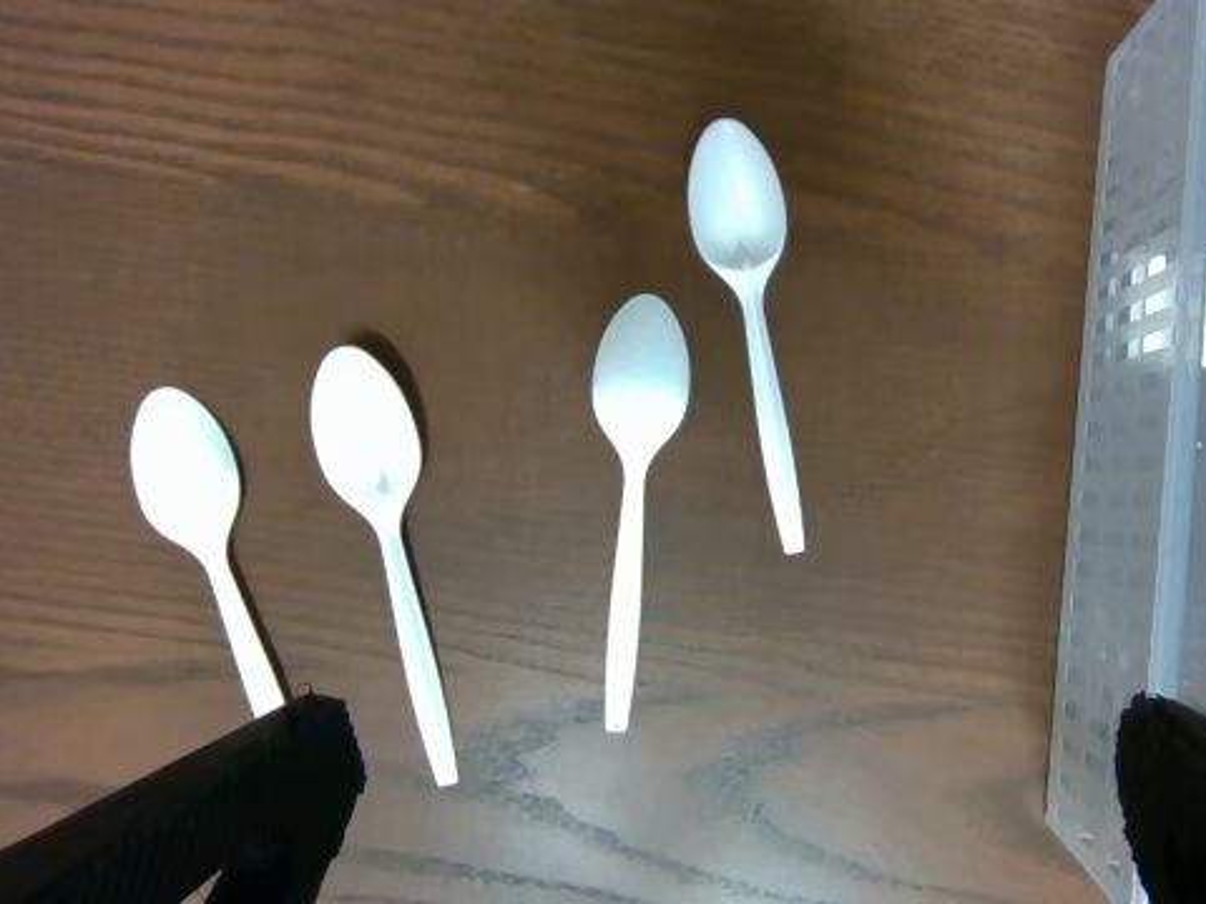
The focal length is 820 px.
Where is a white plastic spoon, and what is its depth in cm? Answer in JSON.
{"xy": [365, 435], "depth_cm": 30.6}
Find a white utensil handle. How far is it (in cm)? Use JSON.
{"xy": [423, 669], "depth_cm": 30.9}
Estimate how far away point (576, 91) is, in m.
0.32
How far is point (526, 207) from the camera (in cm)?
32.1
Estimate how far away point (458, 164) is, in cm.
32.0
